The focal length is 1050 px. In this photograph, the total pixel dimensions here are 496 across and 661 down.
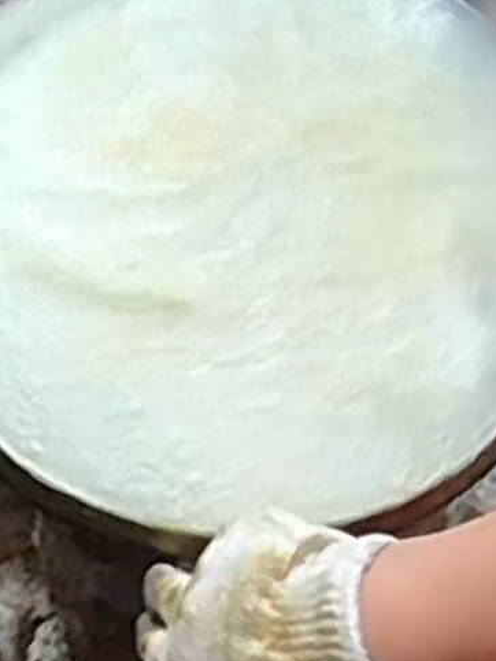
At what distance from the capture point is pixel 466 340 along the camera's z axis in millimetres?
573

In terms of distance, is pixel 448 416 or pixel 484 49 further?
pixel 484 49

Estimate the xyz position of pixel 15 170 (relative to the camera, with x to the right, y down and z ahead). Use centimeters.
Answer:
(-13.4, -9.2, 59.7)

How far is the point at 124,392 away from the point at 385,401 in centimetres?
13.7

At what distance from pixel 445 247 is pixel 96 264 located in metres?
0.196

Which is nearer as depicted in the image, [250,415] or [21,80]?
[250,415]

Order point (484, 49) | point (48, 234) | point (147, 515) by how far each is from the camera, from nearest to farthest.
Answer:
1. point (147, 515)
2. point (48, 234)
3. point (484, 49)

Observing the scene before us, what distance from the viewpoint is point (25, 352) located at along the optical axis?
22.13 inches

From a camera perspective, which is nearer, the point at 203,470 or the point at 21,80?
the point at 203,470

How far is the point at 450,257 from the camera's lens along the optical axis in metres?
0.592

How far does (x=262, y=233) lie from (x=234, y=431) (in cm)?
11.6

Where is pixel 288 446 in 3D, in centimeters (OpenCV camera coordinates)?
(2.1, 5.9, 54.7)

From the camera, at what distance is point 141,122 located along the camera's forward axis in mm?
620

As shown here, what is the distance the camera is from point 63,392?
21.83 inches

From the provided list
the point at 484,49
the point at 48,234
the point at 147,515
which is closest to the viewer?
the point at 147,515

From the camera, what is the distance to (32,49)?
623mm

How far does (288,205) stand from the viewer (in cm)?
59.7

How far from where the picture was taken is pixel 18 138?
0.604 meters

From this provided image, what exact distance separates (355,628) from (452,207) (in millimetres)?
276

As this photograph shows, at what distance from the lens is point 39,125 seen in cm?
60.8

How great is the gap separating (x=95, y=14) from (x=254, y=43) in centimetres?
10.2

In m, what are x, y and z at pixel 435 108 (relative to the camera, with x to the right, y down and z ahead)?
(0.114, -0.136, 0.635)

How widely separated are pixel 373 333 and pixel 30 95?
24.6 centimetres
